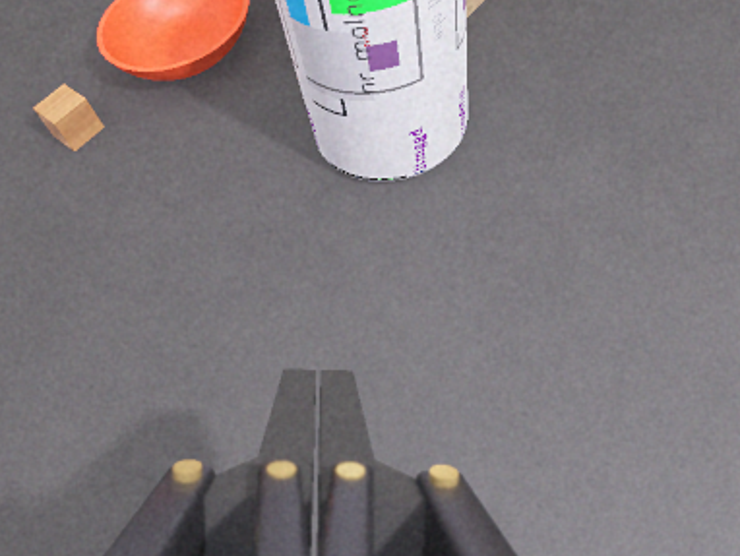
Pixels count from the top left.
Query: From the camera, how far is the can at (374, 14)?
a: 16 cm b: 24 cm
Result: b
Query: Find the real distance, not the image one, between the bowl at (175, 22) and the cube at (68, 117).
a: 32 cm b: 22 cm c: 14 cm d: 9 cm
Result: d
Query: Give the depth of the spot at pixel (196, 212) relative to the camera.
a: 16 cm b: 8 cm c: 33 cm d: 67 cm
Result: c
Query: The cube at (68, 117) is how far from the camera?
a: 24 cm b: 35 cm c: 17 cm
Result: b
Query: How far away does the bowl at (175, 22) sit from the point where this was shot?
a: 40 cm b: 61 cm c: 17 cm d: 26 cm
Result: a
